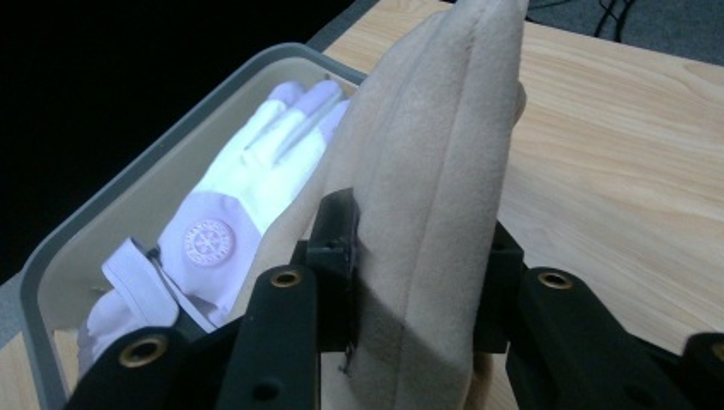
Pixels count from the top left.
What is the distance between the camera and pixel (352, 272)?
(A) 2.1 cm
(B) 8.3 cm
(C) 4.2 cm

(B)

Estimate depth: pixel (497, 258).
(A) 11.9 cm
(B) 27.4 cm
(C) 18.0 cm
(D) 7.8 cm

(D)

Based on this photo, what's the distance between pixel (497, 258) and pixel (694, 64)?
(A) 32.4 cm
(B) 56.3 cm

(A)

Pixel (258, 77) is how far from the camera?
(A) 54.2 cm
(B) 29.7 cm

(B)

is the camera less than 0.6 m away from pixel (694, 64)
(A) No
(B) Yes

(B)

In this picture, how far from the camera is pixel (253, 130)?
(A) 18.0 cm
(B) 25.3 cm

(B)

